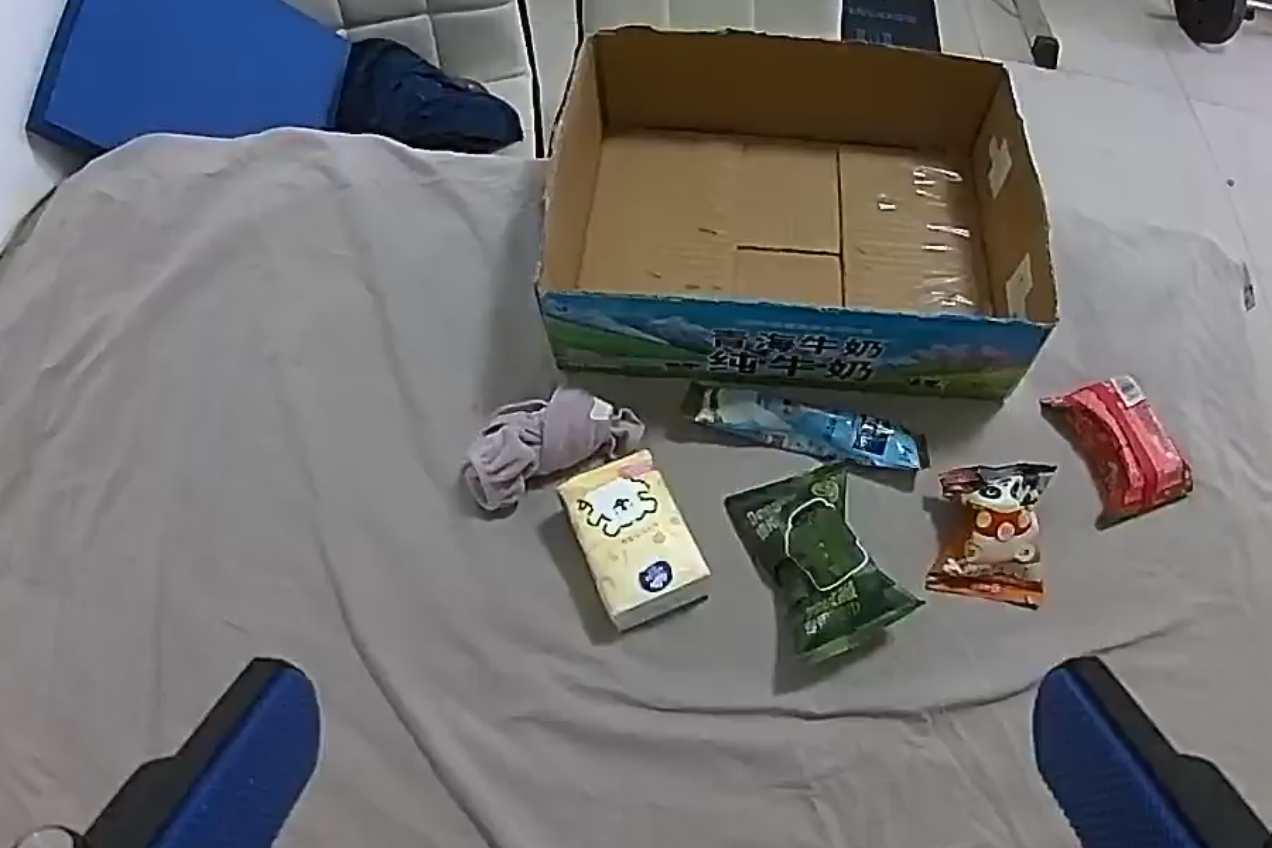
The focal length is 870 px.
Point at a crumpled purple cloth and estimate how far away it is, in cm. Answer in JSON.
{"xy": [534, 445], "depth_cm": 54.3}
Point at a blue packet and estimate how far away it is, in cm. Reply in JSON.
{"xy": [810, 427], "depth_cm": 56.5}
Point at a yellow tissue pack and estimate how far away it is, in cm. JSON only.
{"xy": [636, 540], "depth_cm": 50.7}
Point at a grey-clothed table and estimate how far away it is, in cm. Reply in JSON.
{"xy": [216, 438], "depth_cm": 56.2}
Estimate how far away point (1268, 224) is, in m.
1.627
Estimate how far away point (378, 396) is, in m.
0.584
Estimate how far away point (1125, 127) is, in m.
1.748
